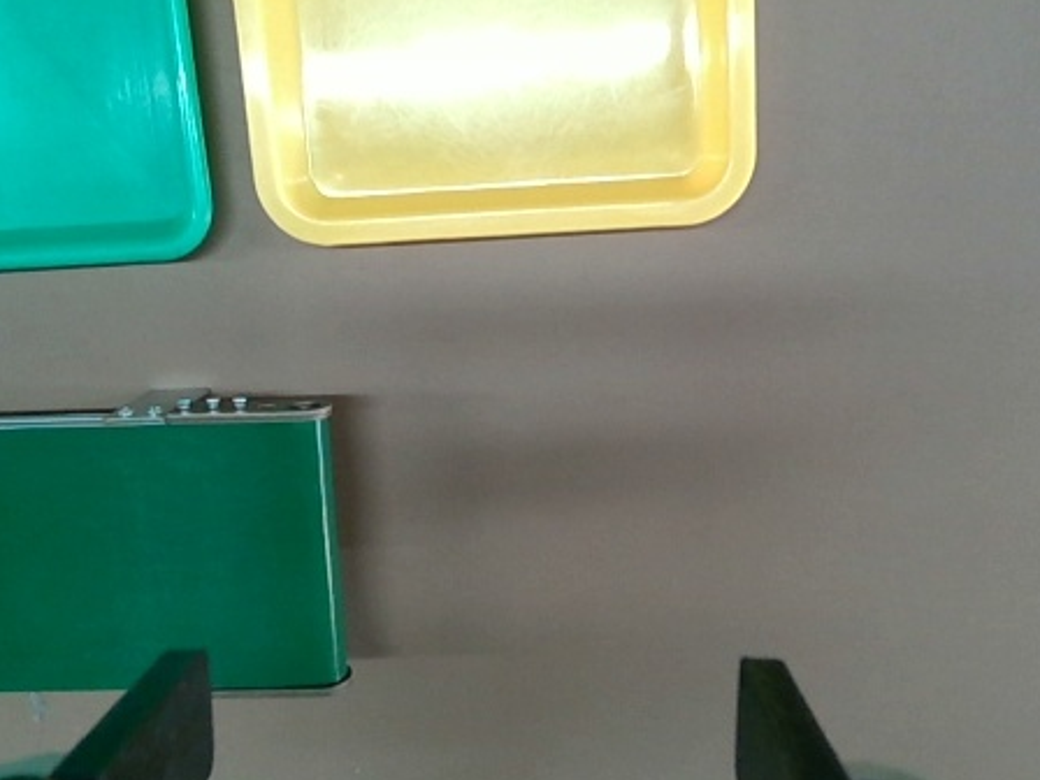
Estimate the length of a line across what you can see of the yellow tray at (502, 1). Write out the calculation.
Actual size ~ 26.7 cm
Edges: (236, 19), (756, 12)
Size in the image = sqrt((756 - 236)**2 + (19 - 12)**2) = 520 px
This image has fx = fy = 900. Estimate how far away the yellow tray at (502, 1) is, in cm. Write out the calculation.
Distance = focal length * actual size / size in the image = 900 * 26.7 / 520 = 46.2 cm
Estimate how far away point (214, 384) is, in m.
0.520
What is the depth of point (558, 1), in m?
0.478
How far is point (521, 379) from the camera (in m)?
0.518
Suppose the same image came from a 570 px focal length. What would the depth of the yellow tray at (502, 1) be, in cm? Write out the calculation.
Distance = focal length * actual size / size in the image = 570 * 26.7 / 520 = 29.3 cm
